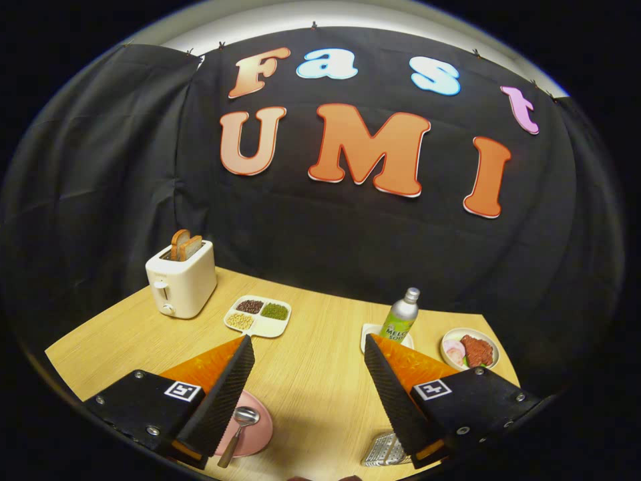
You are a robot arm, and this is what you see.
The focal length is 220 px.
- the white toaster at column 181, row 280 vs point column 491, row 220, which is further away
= point column 491, row 220
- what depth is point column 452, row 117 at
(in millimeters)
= 501
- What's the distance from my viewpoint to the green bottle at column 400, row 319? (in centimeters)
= 40.1
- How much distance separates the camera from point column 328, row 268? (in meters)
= 0.797
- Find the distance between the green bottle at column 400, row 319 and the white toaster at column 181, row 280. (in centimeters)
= 49.4
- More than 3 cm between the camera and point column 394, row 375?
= Yes.
